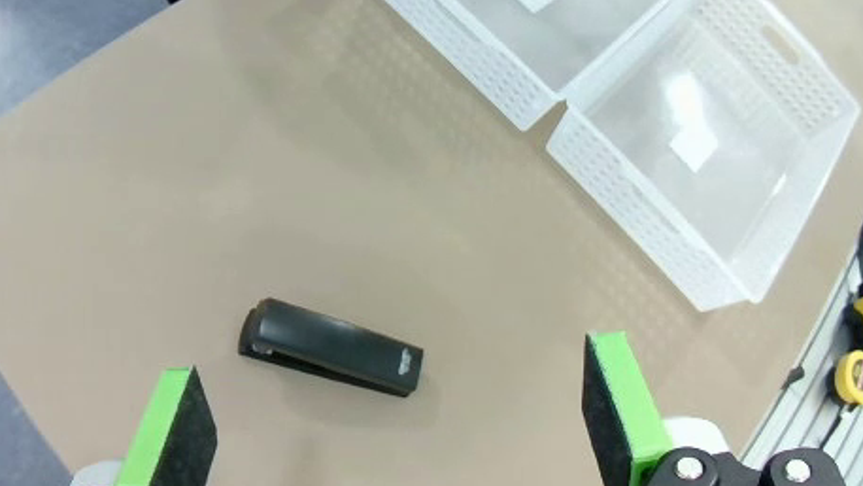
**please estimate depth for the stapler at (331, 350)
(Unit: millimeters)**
412

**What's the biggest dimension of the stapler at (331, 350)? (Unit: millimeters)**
117

